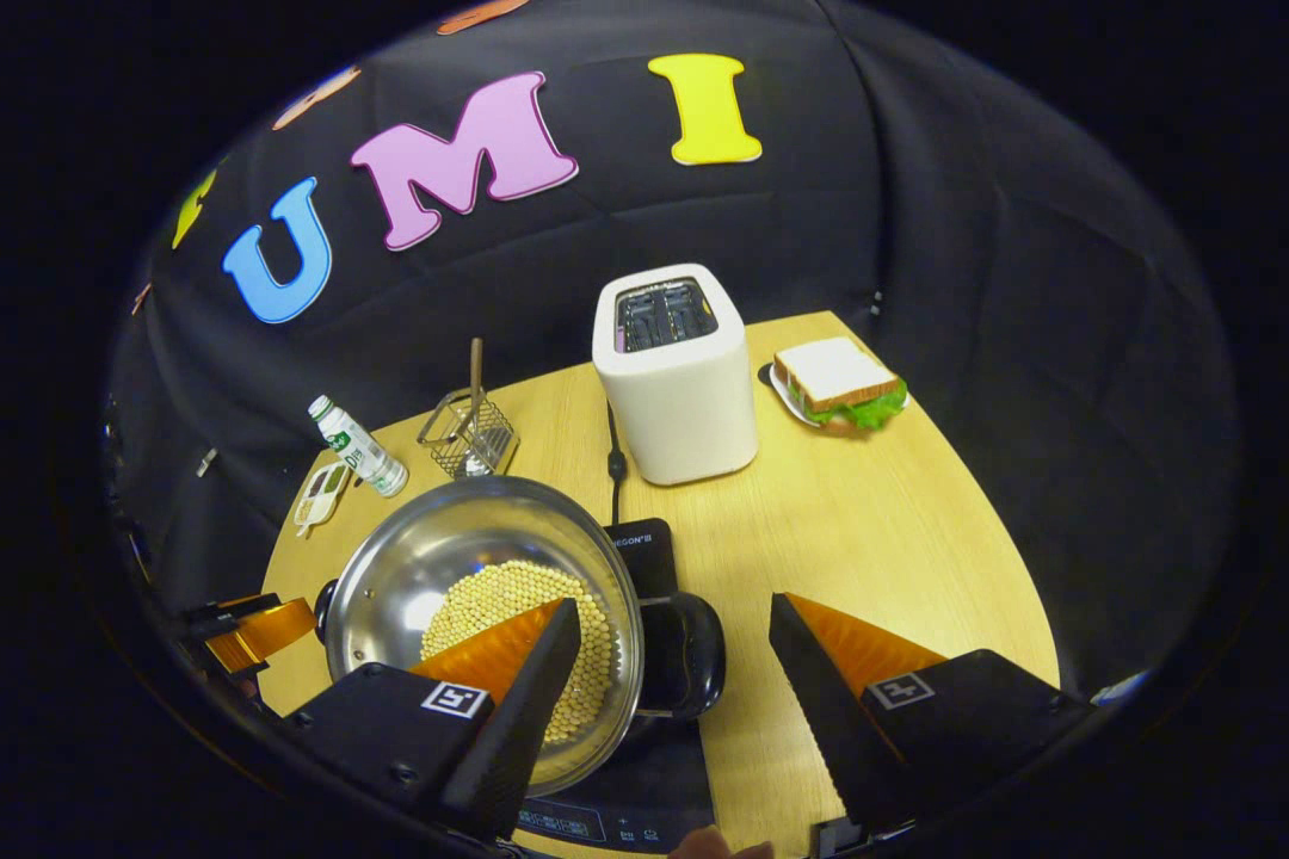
<question>Which side edge, right or left, would the sandwich leave the frame through if it took the shortest horizontal path out?</question>
<answer>right</answer>
<question>Someone directly in front of the camera, looking back at it, wants to face the sandwich. Should they turn left or right?</question>
<answer>left</answer>
